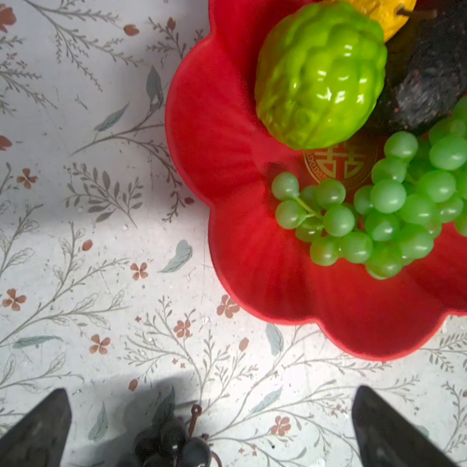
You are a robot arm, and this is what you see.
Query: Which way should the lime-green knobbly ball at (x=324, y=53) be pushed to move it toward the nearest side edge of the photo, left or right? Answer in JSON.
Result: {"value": "right"}
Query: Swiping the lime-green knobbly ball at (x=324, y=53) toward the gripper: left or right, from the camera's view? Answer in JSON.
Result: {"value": "left"}
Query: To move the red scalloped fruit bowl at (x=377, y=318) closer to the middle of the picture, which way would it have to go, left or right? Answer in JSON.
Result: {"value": "left"}
